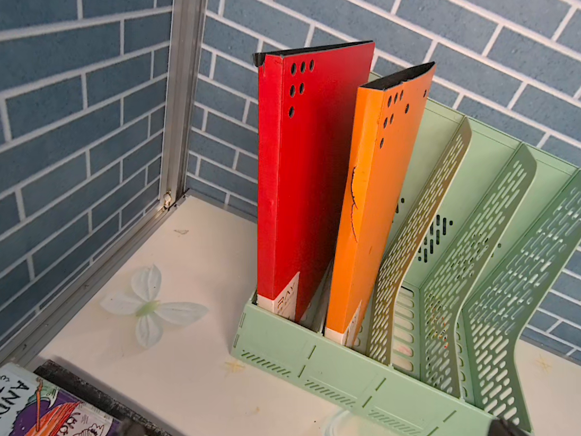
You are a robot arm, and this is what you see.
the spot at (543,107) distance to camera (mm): 428
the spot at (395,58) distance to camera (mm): 456
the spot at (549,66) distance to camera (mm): 406
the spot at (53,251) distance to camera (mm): 436
